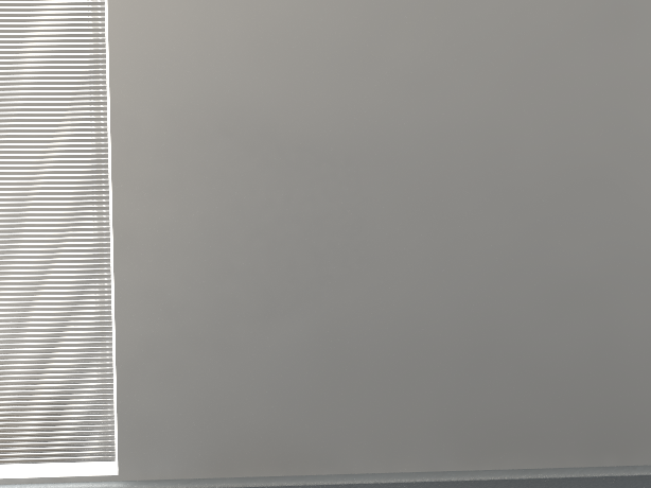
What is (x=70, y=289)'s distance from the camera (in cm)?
362

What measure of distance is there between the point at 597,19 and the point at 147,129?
69.1 inches

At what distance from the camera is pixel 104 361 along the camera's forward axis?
362 centimetres

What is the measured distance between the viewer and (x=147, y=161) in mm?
3548

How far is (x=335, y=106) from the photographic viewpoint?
3.56 meters

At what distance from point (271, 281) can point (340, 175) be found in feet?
1.57

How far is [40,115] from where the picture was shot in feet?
11.9

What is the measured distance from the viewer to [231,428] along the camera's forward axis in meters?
3.56

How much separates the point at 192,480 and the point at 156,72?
153 centimetres

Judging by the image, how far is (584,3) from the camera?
3565 millimetres

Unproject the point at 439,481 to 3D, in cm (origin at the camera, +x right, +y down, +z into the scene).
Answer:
(43, 90, 354)

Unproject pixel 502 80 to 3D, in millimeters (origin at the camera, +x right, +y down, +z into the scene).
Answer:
(672, -623, 3562)

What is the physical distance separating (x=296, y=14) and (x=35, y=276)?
1404 millimetres

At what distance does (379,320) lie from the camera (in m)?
3.56

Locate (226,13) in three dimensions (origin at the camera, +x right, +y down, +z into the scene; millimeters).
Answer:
(-372, -866, 3549)

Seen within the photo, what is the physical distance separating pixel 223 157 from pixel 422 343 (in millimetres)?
1030

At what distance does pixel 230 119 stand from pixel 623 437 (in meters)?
1.93

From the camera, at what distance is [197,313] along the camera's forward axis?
3554 millimetres
